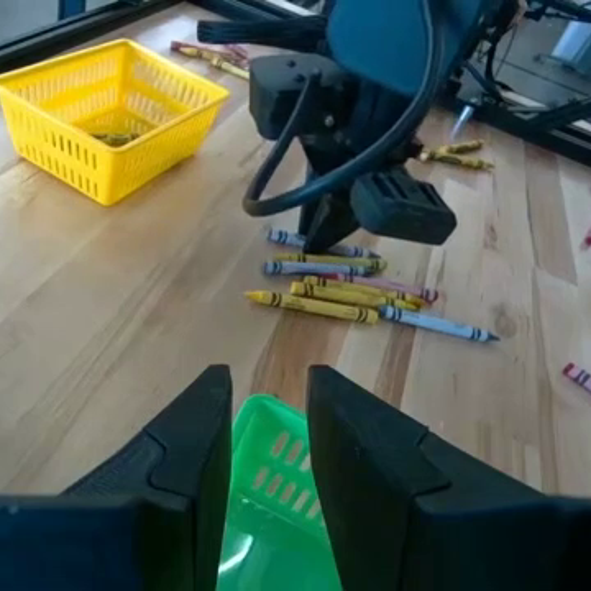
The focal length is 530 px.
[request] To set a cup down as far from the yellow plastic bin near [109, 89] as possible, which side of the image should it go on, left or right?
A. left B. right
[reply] B.
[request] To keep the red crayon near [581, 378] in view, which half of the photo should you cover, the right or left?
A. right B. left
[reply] B.
